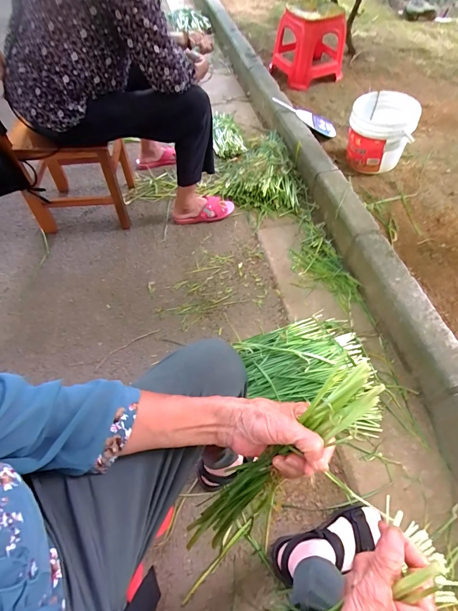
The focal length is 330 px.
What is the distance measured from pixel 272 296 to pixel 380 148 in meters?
0.70

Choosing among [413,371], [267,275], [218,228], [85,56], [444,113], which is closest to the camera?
[85,56]

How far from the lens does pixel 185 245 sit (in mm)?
1142

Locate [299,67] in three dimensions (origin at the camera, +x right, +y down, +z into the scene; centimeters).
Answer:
(34.7, -116.2, 160.8)

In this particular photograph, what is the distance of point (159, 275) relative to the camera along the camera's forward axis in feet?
3.49

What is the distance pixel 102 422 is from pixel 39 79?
0.82 meters

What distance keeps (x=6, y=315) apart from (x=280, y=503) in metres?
0.88

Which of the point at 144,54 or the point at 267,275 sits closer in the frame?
the point at 144,54

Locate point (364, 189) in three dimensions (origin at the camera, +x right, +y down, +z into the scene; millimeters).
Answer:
(506, -433, 1231)

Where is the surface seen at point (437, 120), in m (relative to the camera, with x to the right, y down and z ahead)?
(0.982, -0.873, 1.554)

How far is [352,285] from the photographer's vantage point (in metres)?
1.05

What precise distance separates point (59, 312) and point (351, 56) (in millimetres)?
2010

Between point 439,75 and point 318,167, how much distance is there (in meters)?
1.17

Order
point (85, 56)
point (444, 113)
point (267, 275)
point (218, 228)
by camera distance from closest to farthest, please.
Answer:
1. point (85, 56)
2. point (267, 275)
3. point (218, 228)
4. point (444, 113)

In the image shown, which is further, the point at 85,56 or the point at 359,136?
the point at 359,136

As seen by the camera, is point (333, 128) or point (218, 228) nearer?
point (218, 228)

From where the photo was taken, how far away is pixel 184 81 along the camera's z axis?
0.81 metres

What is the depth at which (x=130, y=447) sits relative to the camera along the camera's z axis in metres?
0.34

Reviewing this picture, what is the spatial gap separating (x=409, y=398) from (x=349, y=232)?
517 mm

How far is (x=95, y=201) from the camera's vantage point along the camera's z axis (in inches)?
41.08

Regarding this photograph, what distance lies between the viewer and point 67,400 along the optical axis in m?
0.34

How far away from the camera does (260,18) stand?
6.889 ft

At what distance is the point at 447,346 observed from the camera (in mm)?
788
